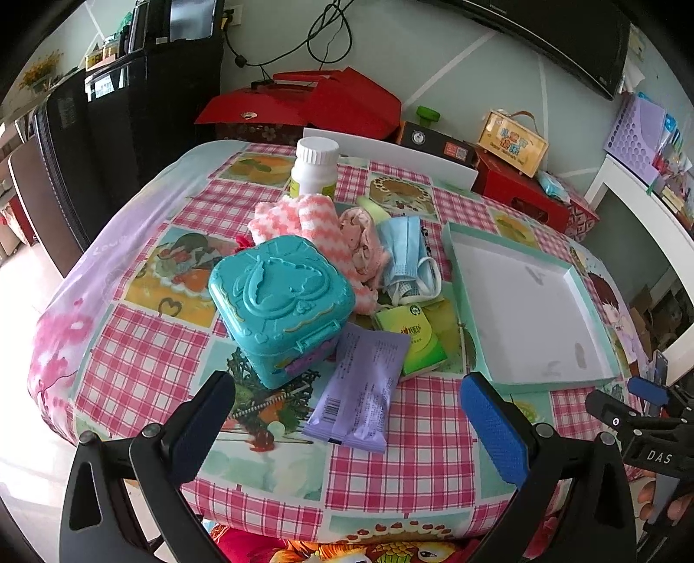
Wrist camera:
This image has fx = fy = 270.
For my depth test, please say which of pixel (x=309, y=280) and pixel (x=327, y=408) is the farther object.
Pixel (x=327, y=408).
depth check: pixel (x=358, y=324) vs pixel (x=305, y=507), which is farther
Pixel (x=358, y=324).
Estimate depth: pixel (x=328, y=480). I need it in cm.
15.9 centimeters.
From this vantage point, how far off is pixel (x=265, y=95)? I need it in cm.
52.9 centimeters.
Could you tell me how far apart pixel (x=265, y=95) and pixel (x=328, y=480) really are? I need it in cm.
79.0 centimeters.
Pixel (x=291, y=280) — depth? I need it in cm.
16.0 centimeters.
